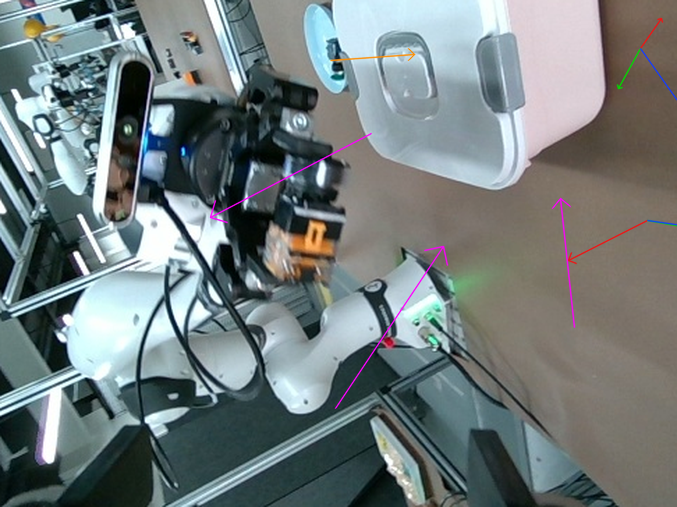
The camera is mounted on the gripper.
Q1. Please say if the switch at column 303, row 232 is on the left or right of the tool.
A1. left

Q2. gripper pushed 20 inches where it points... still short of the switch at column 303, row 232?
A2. no

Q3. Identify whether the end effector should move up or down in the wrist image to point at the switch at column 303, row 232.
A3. up

